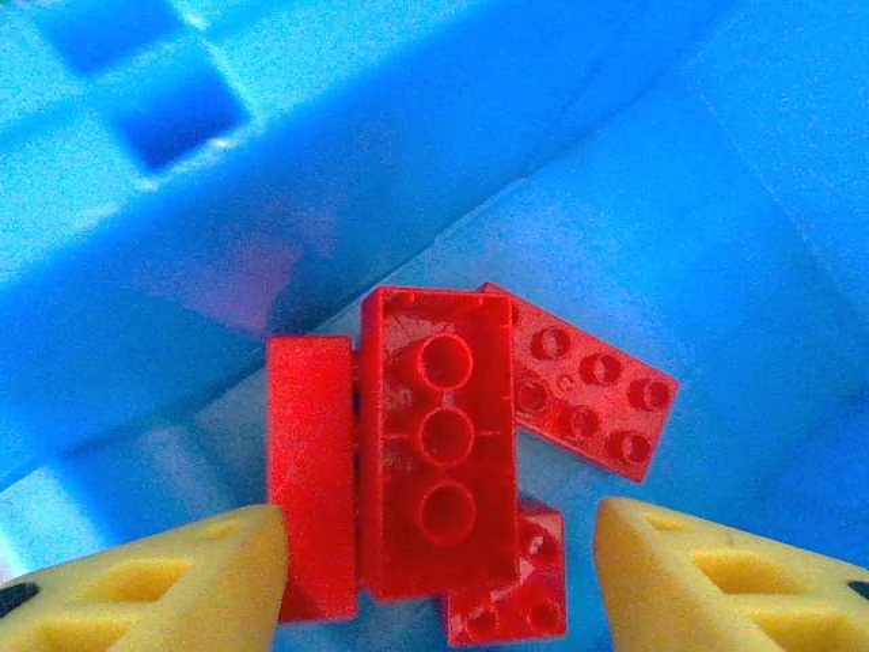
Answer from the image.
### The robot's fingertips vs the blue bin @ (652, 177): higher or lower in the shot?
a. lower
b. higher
a

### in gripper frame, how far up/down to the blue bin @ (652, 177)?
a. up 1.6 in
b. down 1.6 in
a

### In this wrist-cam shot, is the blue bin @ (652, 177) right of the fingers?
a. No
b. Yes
b

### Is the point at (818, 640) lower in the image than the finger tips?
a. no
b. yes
b

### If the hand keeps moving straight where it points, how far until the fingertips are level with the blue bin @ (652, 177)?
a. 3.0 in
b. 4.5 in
b

